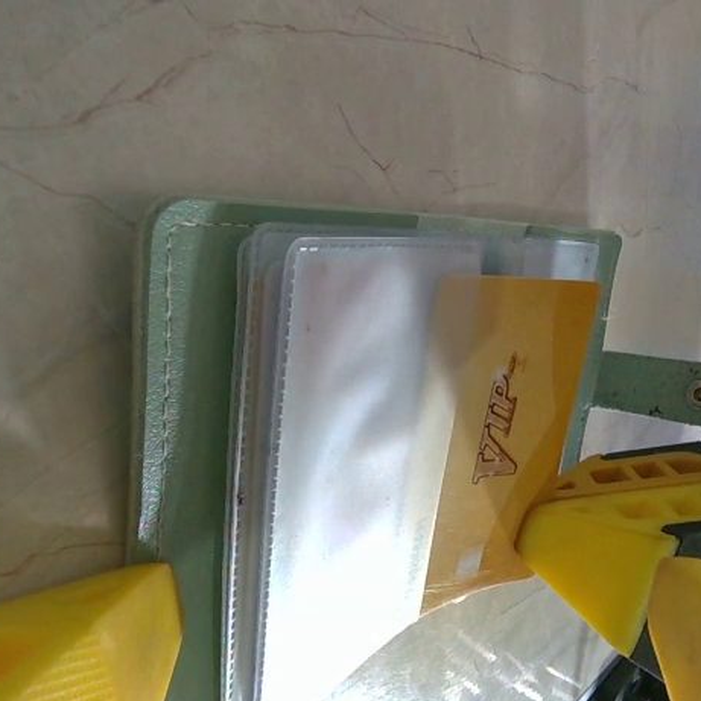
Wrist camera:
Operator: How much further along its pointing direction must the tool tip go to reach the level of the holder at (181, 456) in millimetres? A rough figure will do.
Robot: 6 mm
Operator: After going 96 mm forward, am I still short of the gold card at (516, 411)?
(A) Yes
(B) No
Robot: B
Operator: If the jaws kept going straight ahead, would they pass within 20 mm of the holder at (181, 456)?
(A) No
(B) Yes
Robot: A
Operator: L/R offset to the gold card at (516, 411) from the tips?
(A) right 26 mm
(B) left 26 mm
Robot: A
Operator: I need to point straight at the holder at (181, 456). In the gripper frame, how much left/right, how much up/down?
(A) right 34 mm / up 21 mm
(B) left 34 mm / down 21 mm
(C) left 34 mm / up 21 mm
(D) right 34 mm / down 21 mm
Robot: C
